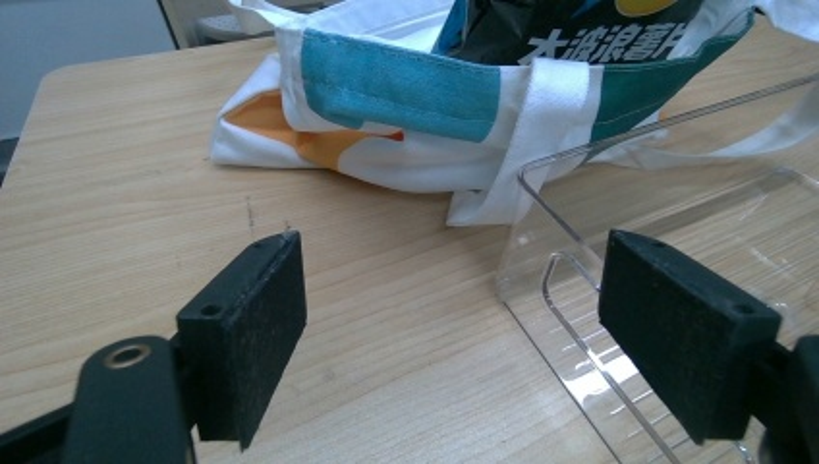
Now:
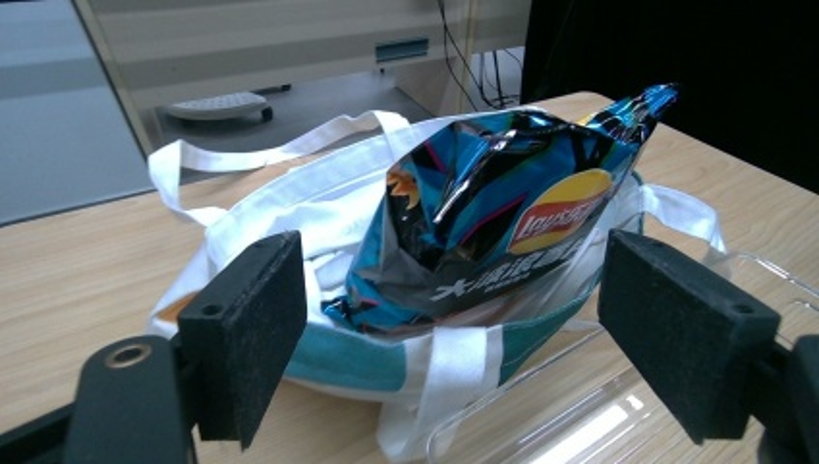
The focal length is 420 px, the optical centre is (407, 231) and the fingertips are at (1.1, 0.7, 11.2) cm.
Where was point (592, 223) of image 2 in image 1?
[697, 2]
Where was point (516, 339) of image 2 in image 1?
[617, 88]
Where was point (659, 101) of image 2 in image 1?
out of view
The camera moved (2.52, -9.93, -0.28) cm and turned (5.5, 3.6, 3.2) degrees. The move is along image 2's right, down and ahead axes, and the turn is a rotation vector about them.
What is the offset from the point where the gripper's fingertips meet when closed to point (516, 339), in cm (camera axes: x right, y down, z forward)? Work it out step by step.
Match in image 1: (617, 88)
Lens distortion: small
Without the rotation = (617, 88) rotated by (-5.5, -3.6, -3.2) degrees = (573, 125)
Disparity in y = 125 - 339 = -214 px
Pixels from centre = 125 - 231 = -106 px
Depth = (focal length * move down - pixels from centre * move ahead) / disparity = (420 * (-9.93) - (-106) * (-0.28)) / (-214) = (-4170.6 - 29.68) / (-214) = -4200.28 / (-214) = 19.6 cm
Right of the camera = (x - centre x) * depth / focal length = (516 - 407) * 19.6 / 420 = 5.1 cm
Down from the camera = (y - centre y) * depth / focal length = (339 - 231) * 19.6 / 420 = 5.0 cm
Offset = (right, down, depth) - fingertips = (5.1, 5.0, 19.6) - (1.1, 0.7, 11.2) = (4.0, 4.3, 8.4) cm
Would closing now pinch that exact spot? no
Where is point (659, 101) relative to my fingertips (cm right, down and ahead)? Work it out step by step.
Match in image 1: out of view, so can't triangulate
Estimated depth ~ 20.8 cm
Right of the camera = (x - centre x) * depth / focal length = (659 - 407) * 20.8 / 420 = 12.5 cm
Down from the camera = (y - centre y) * depth / focal length = (101 - 231) * 20.8 / 420 = -6.4 cm
Offset = (right, down, depth) - fingertips = (12.5, -6.4, 20.8) - (1.1, 0.7, 11.2) = (11.4, -7.1, 9.6) cm
Would closing now pinch that exact spot? no
